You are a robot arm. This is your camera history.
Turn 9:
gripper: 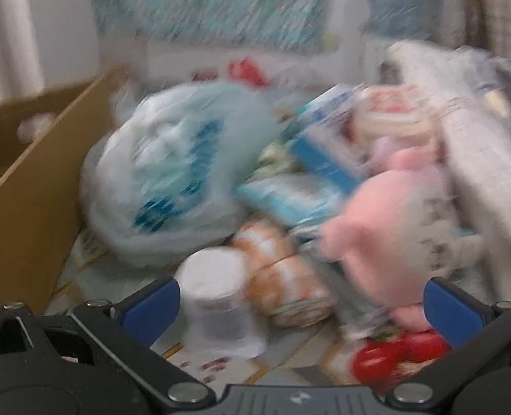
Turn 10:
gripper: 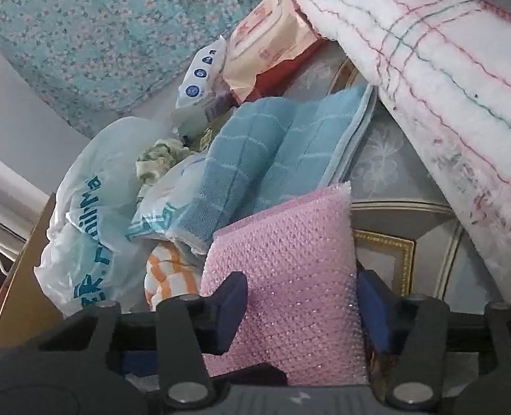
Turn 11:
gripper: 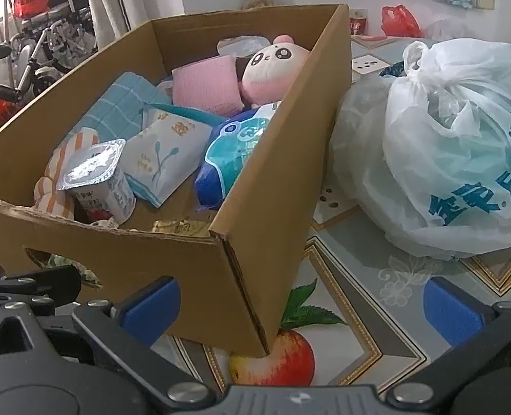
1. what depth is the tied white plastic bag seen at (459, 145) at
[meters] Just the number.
0.239
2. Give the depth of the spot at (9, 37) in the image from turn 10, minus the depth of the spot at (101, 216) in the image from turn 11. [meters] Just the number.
1.232
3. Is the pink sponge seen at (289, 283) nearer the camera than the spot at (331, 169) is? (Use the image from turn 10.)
yes
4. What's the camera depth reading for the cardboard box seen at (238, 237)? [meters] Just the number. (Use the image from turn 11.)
0.164
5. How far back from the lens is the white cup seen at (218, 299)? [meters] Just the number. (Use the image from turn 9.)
0.238
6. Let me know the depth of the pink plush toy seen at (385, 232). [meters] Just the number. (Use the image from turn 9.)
0.229
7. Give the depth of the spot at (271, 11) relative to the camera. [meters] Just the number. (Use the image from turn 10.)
0.373
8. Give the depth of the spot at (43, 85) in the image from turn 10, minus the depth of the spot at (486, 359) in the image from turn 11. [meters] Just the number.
1.711
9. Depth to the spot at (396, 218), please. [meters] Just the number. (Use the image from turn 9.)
0.229
